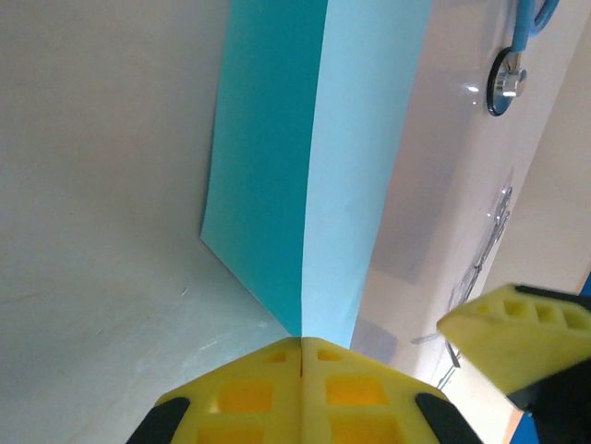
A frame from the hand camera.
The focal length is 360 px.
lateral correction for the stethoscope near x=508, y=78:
right
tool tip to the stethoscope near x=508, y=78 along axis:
198 millimeters
